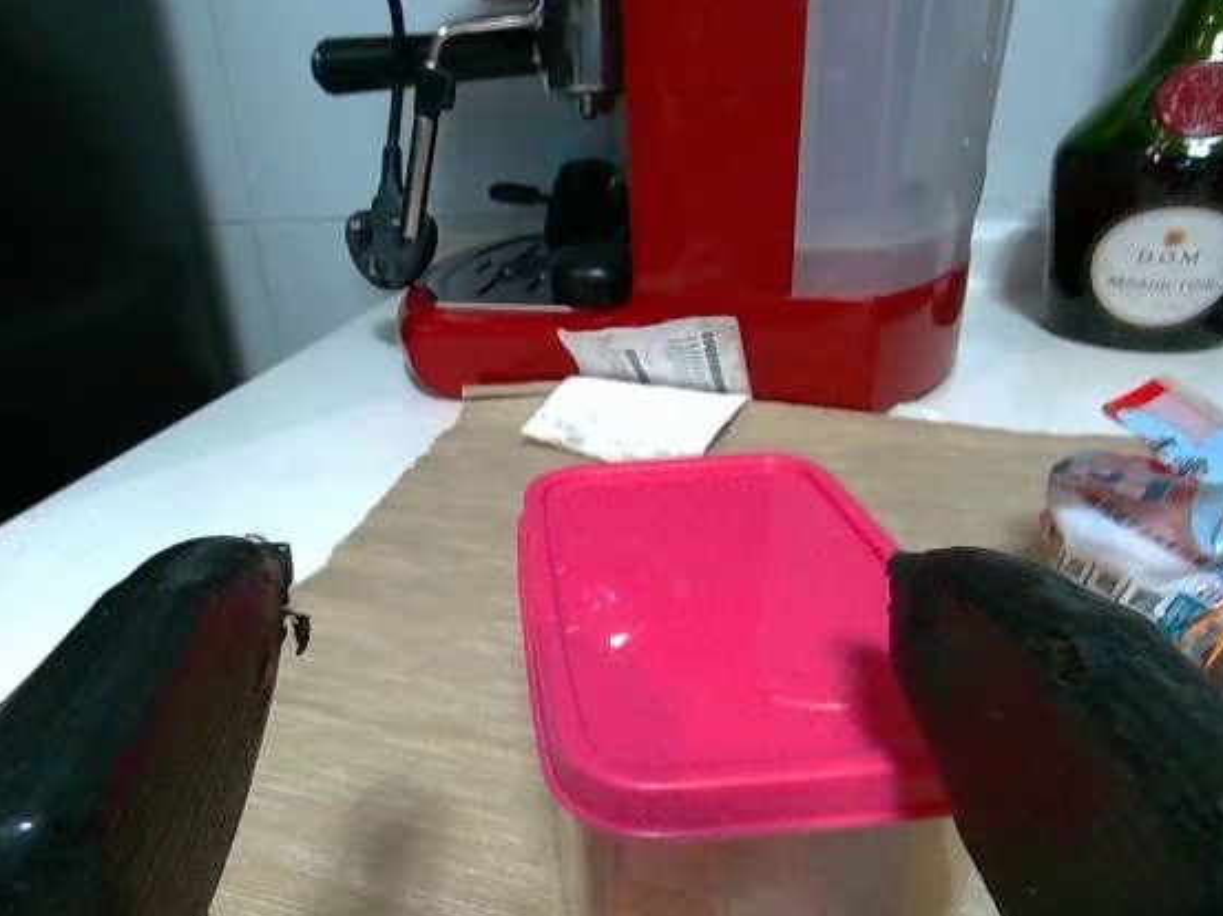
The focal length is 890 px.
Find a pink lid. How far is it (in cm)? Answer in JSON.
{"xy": [706, 622], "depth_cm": 13.3}
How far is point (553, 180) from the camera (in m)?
0.566
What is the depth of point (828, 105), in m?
0.321
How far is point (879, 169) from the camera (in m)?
0.330
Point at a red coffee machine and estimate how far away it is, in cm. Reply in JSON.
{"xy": [770, 246], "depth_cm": 34.6}
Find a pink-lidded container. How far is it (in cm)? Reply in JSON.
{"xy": [764, 866], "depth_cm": 11.5}
